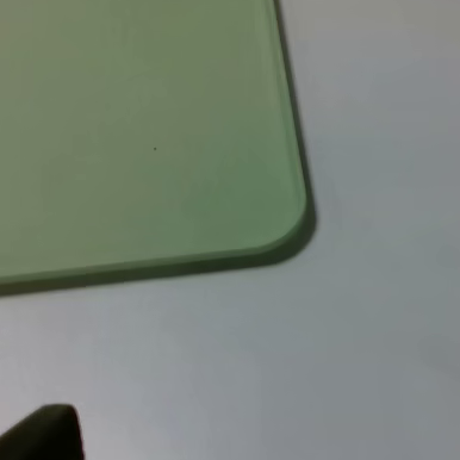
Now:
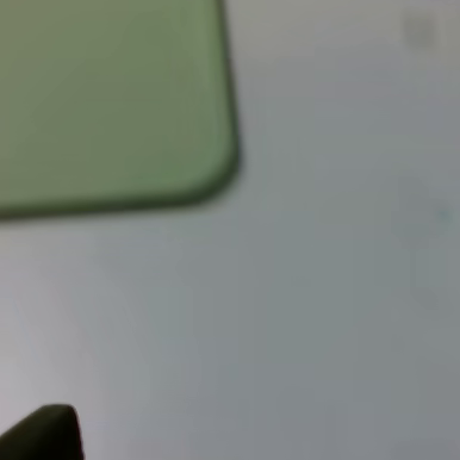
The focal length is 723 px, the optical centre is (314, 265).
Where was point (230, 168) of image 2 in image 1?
[305, 229]
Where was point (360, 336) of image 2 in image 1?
[439, 383]
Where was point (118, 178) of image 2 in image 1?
[201, 243]
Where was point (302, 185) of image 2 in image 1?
[373, 240]
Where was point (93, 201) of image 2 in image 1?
[179, 266]
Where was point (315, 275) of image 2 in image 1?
[390, 326]
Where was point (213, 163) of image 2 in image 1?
[288, 225]
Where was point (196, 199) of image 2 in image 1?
[273, 259]
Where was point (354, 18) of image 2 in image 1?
[414, 85]
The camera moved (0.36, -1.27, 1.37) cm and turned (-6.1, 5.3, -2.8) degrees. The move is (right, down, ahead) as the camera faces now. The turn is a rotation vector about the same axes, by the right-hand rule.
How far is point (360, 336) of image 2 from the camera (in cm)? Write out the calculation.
Same point in image 1: (439, 383)
Lens distortion: small
Corrected for the turn = (439, 383) rotated by (6.1, -5.3, 2.8) degrees = (366, 308)
Disparity in y = 308 − 336 = -28 px
Pixels from centre = 308 − 265 = 43 px
Depth = (focal length × move down − pixels from centre × move ahead) ÷ disparity = (723 × (-1.27) − 43 × 1.37) ÷ (-28) = (-918.21 − 58.91) ÷ (-28) = -977.12 ÷ (-28) = 34.9 cm
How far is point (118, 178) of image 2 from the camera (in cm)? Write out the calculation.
Same point in image 1: (201, 243)
Lens distortion: small
Corrected for the turn = (201, 243) rotated by (6.1, -5.3, 2.8) degrees = (133, 157)
Disparity in y = 157 − 178 = -21 px
Pixels from centre = 157 − 265 = -108 px
Depth = (focal length × move down − pixels from centre × move ahead) ÷ disparity = (723 × (-1.27) − (-108) × 1.37) ÷ (-21) = (-918.21 − (-147.96)) ÷ (-21) = -770.25 ÷ (-21) = 36.7 cm
